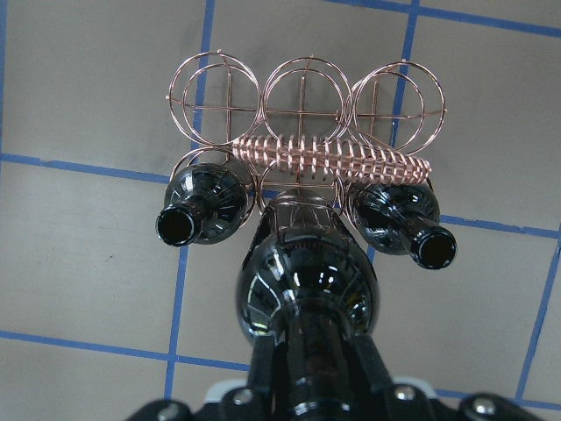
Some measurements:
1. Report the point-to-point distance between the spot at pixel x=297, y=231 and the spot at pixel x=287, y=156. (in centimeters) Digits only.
4.0
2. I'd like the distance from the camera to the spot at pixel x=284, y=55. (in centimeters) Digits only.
48.3
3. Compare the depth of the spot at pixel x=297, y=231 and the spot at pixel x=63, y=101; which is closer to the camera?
spot at pixel x=297, y=231
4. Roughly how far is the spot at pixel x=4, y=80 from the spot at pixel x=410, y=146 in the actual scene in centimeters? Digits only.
50.2
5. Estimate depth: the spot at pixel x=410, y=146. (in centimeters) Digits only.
50.0
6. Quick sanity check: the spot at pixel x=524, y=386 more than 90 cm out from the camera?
No
